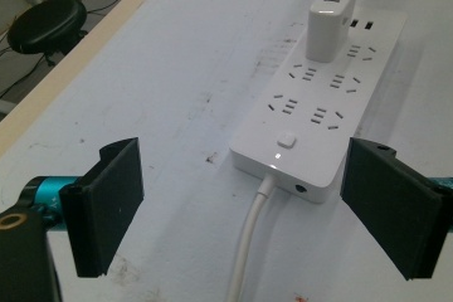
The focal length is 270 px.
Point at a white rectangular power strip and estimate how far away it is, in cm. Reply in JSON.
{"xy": [291, 141], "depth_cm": 21.3}
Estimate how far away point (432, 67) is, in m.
0.26
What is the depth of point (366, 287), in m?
0.18
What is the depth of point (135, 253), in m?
0.22
